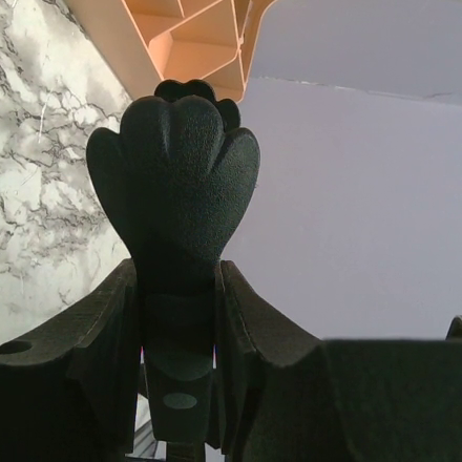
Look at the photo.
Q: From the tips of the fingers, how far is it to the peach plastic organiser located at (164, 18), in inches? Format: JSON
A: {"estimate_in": 8.5}
